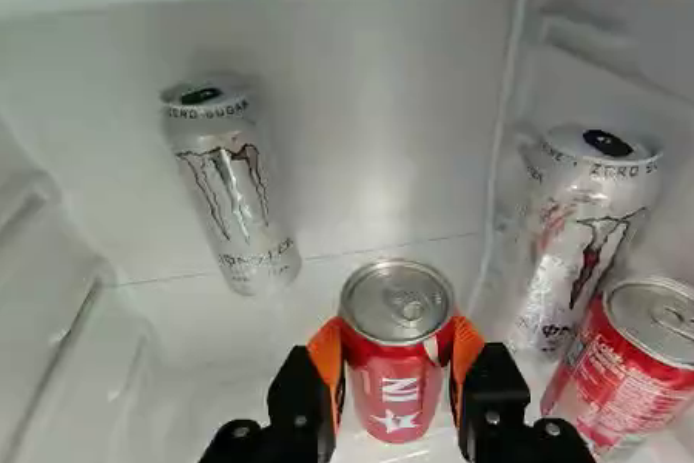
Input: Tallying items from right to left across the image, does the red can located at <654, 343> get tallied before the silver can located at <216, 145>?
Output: Yes
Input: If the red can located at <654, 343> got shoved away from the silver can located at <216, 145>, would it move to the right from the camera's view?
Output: Yes
